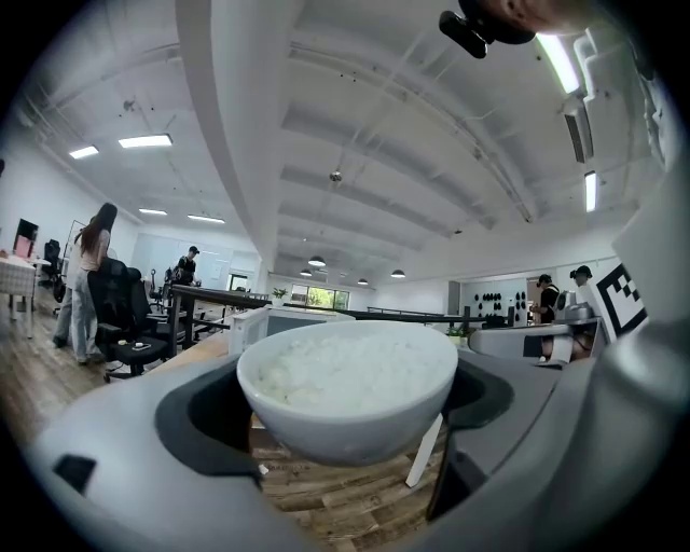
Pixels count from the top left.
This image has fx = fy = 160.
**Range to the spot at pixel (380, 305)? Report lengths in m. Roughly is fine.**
Approximately 6.3 meters.

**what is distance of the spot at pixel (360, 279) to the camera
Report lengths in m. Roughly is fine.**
Approximately 6.3 meters.

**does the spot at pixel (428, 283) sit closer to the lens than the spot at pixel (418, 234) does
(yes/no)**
No.

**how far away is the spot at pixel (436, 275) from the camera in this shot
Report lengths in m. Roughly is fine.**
Approximately 5.6 meters.

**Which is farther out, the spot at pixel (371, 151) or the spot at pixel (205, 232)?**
The spot at pixel (205, 232).

